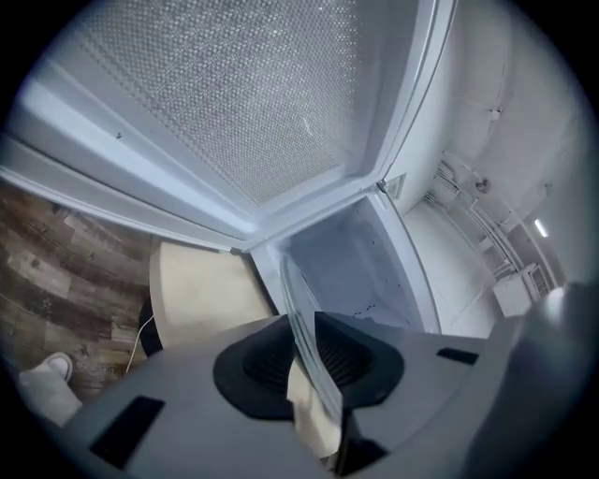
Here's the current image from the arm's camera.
Operator: Could you tell me how far apart the surface at (381, 264) and the surface at (313, 277) really are?
Robot: 212 mm
Operator: which one closer to camera, the surface at (313, 277) or the surface at (240, 199)?
Robot: the surface at (240, 199)
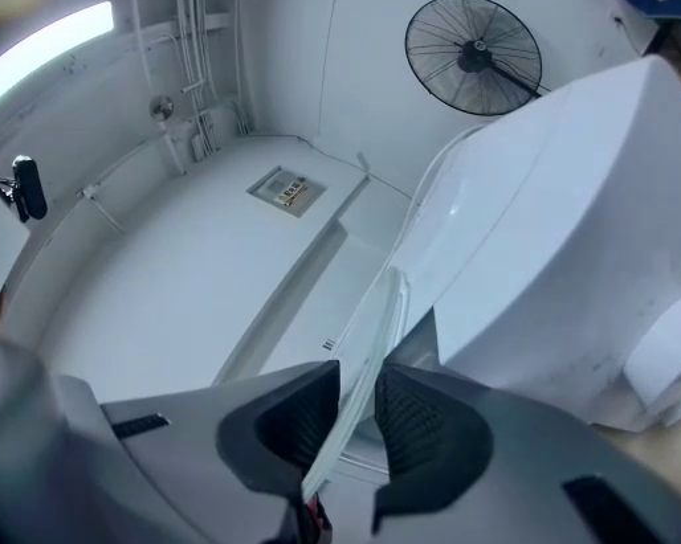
Operator: Could you tell me how far apart the surface at (227, 118) and the surface at (203, 272) really are?
Robot: 1651 mm
Operator: which one closer to camera, the surface at (206, 159) or the surface at (216, 359)?
Robot: the surface at (216, 359)
